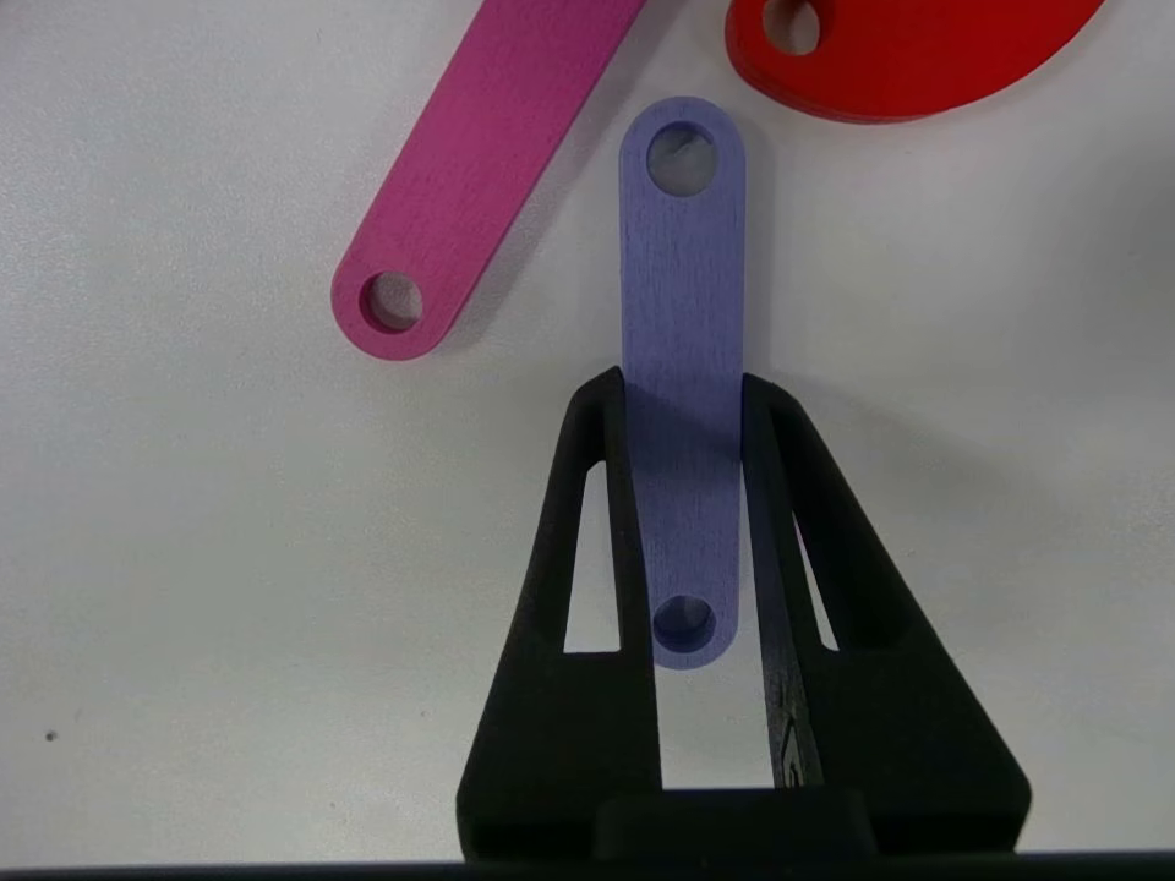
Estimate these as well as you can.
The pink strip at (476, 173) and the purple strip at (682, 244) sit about 3 cm from each other.
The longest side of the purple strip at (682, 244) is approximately 8 cm.
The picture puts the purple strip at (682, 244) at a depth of 10 cm.
